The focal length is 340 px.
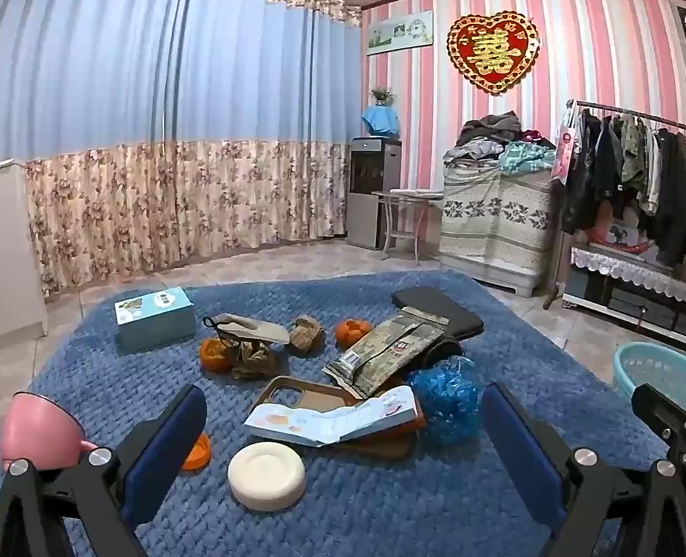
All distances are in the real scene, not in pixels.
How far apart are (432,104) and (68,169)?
292.5 centimetres

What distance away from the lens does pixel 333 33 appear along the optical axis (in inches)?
105.42

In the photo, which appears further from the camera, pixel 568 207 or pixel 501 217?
pixel 501 217

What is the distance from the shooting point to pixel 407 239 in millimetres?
2932

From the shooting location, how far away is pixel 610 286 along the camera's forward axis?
163.5 cm

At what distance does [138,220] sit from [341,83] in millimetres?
2251

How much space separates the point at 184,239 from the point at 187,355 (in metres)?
2.27

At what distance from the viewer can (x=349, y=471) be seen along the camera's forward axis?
23.5cm

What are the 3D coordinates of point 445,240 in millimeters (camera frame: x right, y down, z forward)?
(748, -282, 2366)

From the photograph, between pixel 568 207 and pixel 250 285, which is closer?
pixel 250 285

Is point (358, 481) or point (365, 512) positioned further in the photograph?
point (358, 481)

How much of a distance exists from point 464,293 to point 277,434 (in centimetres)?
44.7

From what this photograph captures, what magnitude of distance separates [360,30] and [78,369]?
3.84 meters

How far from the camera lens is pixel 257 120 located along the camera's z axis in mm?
2478

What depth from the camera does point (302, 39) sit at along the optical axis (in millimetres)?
2476

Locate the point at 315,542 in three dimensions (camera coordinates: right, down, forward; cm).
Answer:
(-1.8, 17.6, 17.2)

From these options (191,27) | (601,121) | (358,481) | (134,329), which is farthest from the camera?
(191,27)

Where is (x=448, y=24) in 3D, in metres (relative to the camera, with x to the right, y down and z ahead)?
(0.947, -2.308, 2.274)

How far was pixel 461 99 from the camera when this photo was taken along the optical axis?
2.45 metres

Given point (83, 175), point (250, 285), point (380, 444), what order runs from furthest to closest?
1. point (83, 175)
2. point (250, 285)
3. point (380, 444)

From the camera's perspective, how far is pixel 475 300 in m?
0.56

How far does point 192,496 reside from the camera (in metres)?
0.20

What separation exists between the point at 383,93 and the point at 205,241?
211.1 centimetres
